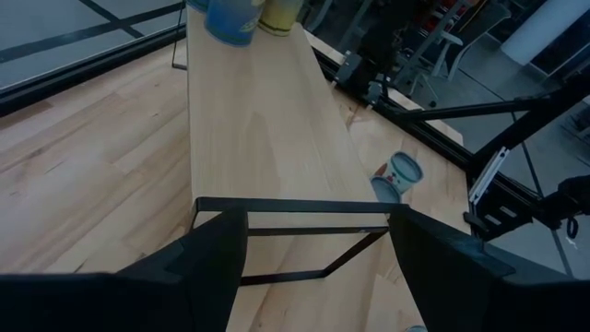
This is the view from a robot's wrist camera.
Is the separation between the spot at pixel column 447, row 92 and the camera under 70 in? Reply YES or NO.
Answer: NO.
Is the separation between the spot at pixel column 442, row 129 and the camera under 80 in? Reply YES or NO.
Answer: YES.
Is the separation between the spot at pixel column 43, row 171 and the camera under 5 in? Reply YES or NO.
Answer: NO.
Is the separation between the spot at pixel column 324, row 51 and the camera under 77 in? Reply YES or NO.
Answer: YES.
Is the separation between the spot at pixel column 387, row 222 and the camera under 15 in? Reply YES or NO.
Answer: YES.
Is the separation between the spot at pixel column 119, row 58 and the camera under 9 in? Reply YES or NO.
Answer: NO.
